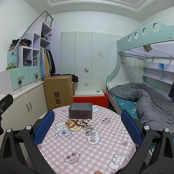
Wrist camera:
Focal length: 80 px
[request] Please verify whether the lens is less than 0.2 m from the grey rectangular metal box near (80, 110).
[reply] no
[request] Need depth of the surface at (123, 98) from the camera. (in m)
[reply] 1.38 m
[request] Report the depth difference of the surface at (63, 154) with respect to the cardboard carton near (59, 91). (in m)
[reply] -1.06 m
